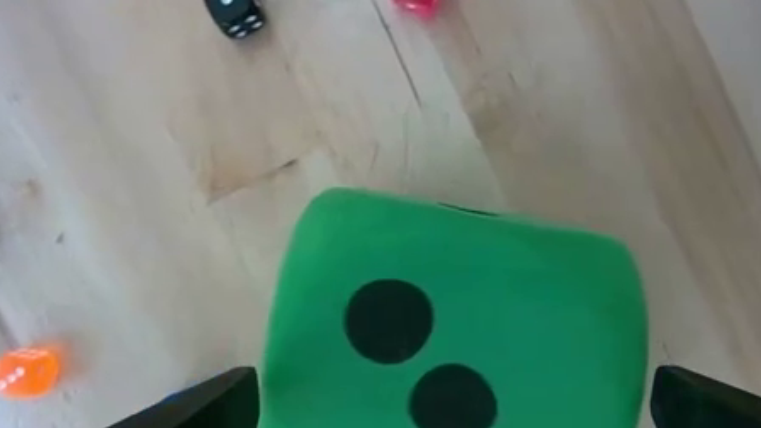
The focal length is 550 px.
Q: If the robot shifts sideways to the camera's left, does it go away from or toward the orange-red die at (28, 367)?
A: Toward
Q: To pan the camera from the orange-red die at (28, 367) toward the green die at (456, 364), which way should it not turn, right or left?
A: Left
